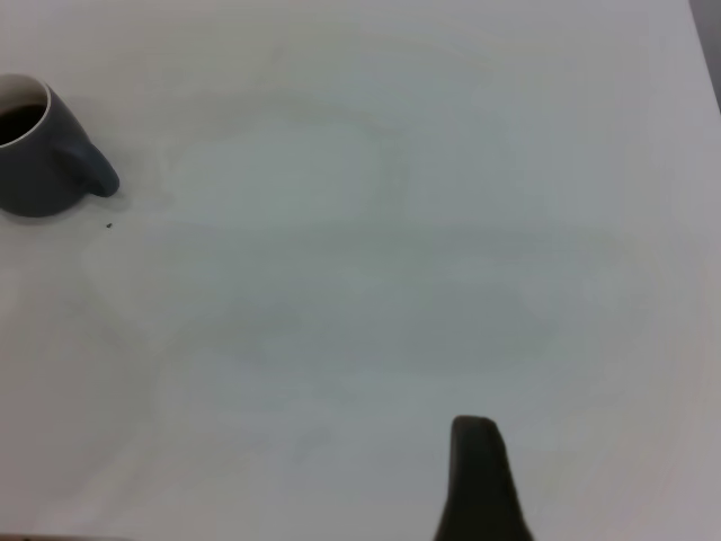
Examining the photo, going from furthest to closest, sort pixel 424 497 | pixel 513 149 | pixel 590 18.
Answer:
pixel 590 18, pixel 513 149, pixel 424 497

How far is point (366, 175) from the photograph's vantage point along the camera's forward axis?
58.6 cm

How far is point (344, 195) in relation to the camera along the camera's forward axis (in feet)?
1.888

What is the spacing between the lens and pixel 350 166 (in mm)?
591

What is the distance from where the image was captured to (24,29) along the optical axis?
0.677 metres

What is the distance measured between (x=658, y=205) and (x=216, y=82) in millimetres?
403

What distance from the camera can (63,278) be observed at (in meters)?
0.540

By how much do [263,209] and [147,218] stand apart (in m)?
0.095

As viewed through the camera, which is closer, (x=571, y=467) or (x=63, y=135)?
(x=571, y=467)

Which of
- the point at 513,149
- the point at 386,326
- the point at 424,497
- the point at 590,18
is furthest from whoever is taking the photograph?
the point at 590,18

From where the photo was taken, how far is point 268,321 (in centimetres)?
51.9

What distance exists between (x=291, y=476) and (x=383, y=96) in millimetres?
349

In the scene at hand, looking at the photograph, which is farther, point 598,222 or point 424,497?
point 598,222

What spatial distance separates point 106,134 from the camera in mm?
610

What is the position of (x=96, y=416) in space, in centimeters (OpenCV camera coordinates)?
(-18.1, 9.9, 48.5)

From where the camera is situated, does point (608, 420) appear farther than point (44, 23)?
No

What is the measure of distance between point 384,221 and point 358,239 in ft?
0.090

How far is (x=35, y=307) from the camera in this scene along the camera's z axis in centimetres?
52.9

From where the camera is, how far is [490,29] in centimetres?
66.9

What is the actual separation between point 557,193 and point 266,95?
0.274m

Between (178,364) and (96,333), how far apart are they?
0.070m

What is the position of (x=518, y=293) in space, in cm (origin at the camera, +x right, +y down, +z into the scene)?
(12.6, 1.3, 52.8)

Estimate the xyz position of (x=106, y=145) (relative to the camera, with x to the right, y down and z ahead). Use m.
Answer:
(-0.217, -0.114, 0.605)
